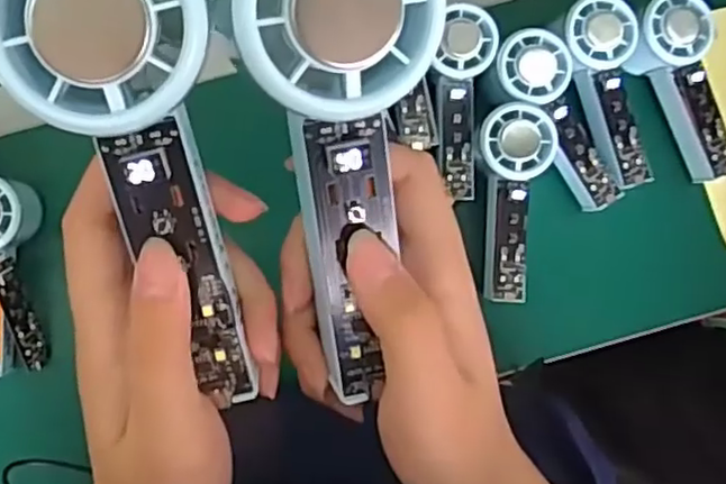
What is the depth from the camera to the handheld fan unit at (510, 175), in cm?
56.5
